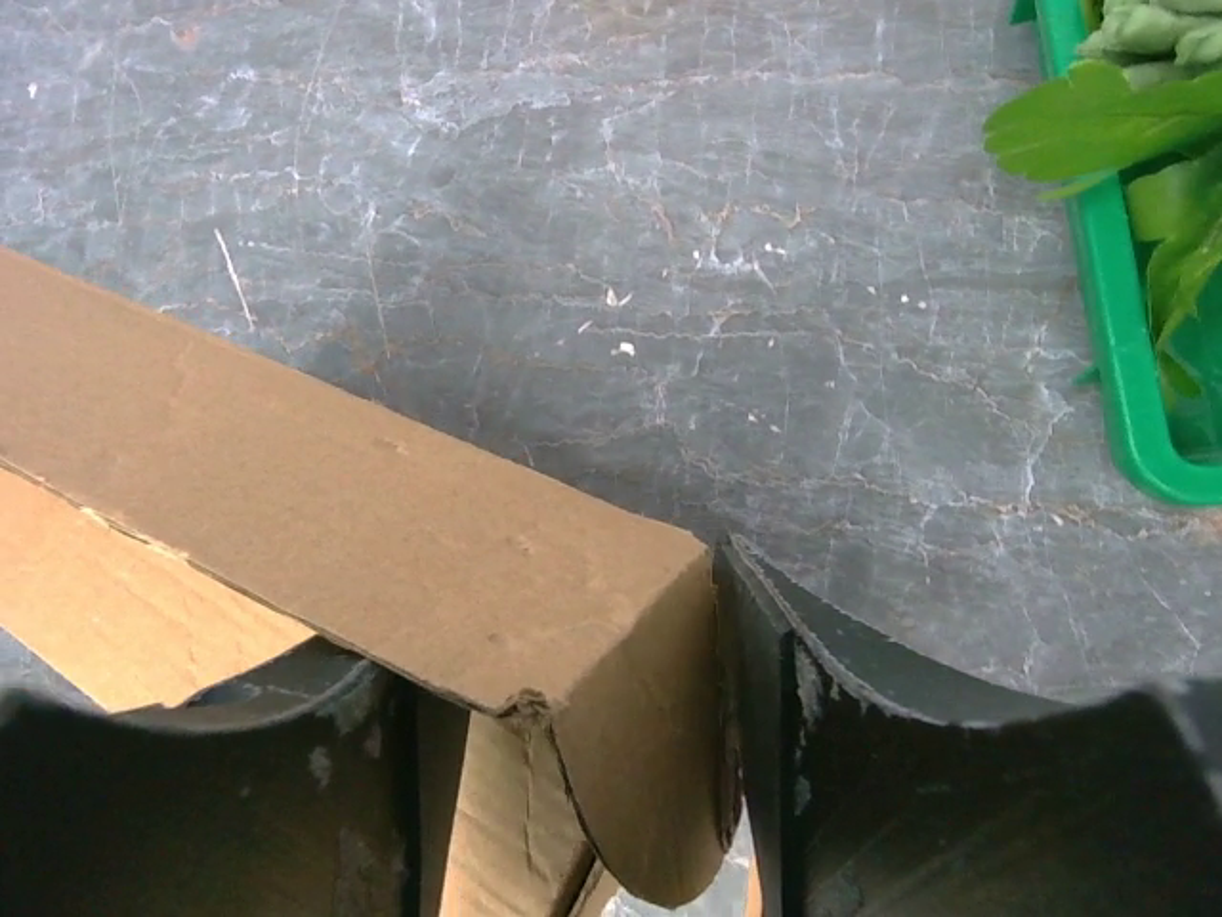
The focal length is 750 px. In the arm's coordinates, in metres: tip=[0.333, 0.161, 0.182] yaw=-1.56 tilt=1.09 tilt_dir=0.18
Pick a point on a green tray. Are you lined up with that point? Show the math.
Green tray: at (1165, 447)
Going straight down, the gripper lands at: (596, 551)
Offset right in the image ≈ 0.139 m
Offset up in the image ≈ 0.032 m
Image right, in the arm's axes = (cos(yaw), sin(yaw)) = (cos(-1.56), sin(-1.56)) = (0.011, -1.000)
Image up, in the arm's axes = (-sin(yaw), cos(yaw)) = (1.000, 0.011)
Move = offset right · image right + offset up · image up = 0.139 · (0.011, -1.000) + 0.032 · (1.000, 0.011) = (0.034, -0.139) m
Goal = tip + move = (0.333, 0.161) + (0.034, -0.139) = (0.367, 0.022) m
Length of the move = √(0.034² + (-0.139)²) = 0.143 m
Lined up (within 0.02 m)? 0.143 ≥ 0.02, so no
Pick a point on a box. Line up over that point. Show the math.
Box: at (210, 511)
Going straight down, the gripper lands at: (596, 551)
Offset right in the image ≈ -0.047 m
Offset up in the image ≈ 0.005 m
Image right, in the arm's axes = (cos(yaw), sin(yaw)) = (cos(-1.56), sin(-1.56)) = (0.011, -1.000)
Image up, in the arm's axes = (-sin(yaw), cos(yaw)) = (1.000, 0.011)
Move = offset right · image right + offset up · image up = -0.047 · (0.011, -1.000) + 0.005 · (1.000, 0.011) = (0.004, 0.047) m
Goal = tip + move = (0.333, 0.161) + (0.004, 0.047) = (0.337, 0.208) m
Length of the move = √(0.004² + 0.047²) = 0.047 m
Lined up before the move (within 0.02 m)? 0.047 ≥ 0.02, so no
